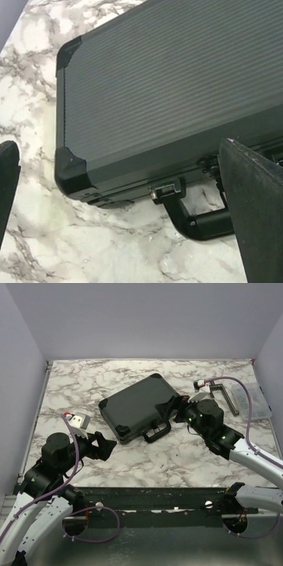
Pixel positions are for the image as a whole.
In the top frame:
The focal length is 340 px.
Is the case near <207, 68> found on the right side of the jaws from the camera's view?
Yep
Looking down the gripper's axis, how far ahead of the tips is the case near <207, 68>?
14.8 cm
